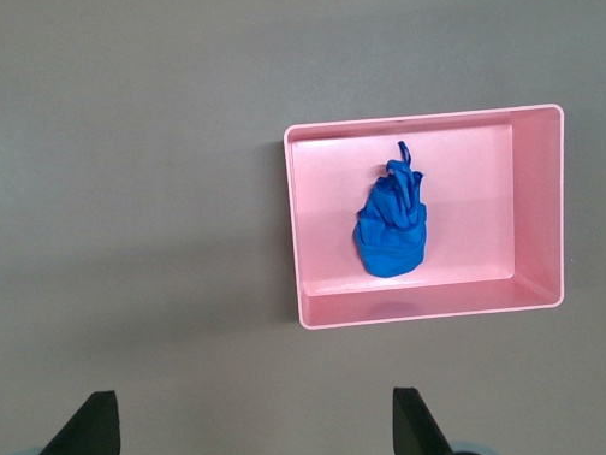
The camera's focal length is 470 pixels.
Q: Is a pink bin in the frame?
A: yes
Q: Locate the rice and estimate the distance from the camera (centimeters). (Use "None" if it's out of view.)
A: None
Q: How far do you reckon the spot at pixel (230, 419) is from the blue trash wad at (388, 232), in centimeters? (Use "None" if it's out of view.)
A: Roughly 35.5 cm in a straight line.
